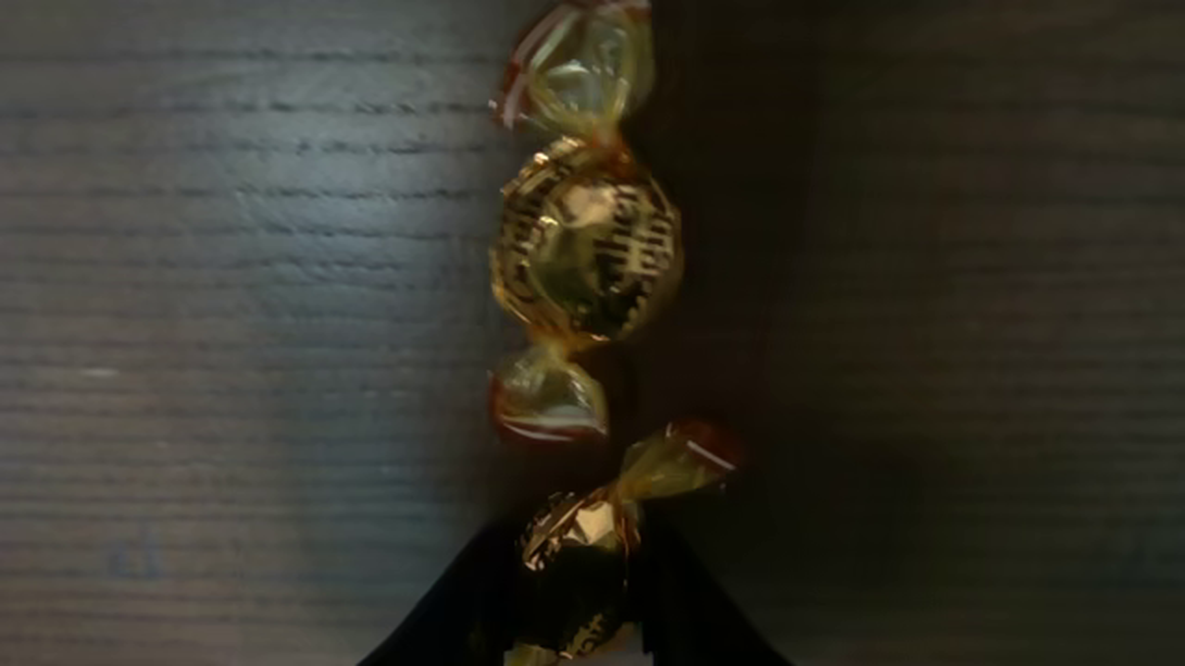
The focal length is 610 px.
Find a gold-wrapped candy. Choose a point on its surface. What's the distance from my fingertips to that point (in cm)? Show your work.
Where the fingertips would meet: at (590, 525), depth ≈ 9.9 cm
Gold-wrapped candy: at (586, 256), depth ≈ 6.8 cm
Forward = object depth − fingertip depth = 6.8 − 9.9 = -3.1 cm
Right of the fingertips ≈ -0.1 cm
Down from the fingertips ≈ -4.0 cm
Distance = √(forward² + right² + down²) = √((-3.1)² + (-0.1)² + (-4.0)²) = 5.1 cm
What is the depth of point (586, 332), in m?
0.071
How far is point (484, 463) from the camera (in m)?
0.094
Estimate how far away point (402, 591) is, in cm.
10.0
